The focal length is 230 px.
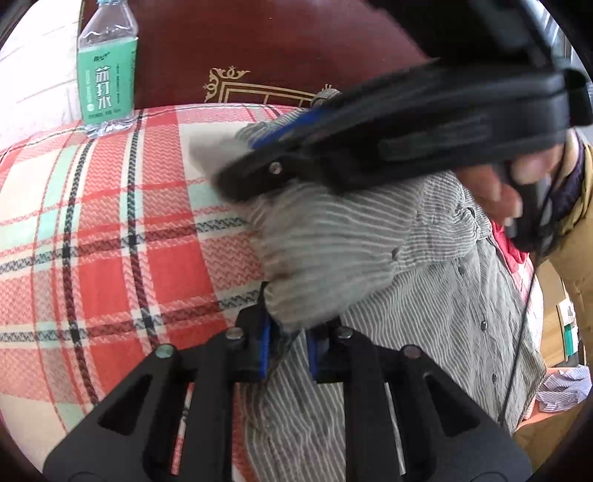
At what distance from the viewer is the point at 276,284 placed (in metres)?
0.089

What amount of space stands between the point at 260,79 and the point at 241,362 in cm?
27.0

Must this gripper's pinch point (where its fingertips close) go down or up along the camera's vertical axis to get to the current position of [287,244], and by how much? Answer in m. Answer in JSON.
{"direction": "up", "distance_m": 0.032}

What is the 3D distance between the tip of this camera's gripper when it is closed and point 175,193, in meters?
0.098

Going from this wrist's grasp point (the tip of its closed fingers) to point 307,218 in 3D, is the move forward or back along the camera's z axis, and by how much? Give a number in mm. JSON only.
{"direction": "back", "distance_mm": 42}

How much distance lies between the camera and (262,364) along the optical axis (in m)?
0.067

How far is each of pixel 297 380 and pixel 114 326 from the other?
0.096 m

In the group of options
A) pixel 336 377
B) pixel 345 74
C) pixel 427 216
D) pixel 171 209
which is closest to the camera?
pixel 336 377

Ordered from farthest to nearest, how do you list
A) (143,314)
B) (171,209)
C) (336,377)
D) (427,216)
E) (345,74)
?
(345,74)
(427,216)
(171,209)
(143,314)
(336,377)

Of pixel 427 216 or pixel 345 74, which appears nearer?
pixel 427 216

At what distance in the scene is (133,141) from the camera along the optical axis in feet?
0.473

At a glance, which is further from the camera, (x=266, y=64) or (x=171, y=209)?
(x=266, y=64)

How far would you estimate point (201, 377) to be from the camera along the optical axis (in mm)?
54

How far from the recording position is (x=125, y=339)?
0.261ft

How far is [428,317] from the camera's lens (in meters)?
0.137

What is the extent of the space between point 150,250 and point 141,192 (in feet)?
0.148

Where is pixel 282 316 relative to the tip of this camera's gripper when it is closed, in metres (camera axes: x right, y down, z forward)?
(-0.003, -0.004, -0.045)

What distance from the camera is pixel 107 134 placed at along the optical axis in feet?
0.452

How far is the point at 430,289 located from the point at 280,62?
0.906 feet

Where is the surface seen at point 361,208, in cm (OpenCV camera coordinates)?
(3.2, -1.3, 9.7)

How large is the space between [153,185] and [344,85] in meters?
0.280

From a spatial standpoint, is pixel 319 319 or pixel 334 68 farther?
pixel 334 68

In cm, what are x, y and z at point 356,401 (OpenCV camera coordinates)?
(1.8, 4.4, 4.7)

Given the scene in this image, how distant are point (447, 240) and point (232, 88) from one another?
0.912 ft

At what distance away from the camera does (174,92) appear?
18.3cm

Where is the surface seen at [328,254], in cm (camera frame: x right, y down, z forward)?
(1.5, 0.6, 8.9)

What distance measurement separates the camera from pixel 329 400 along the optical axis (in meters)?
0.098
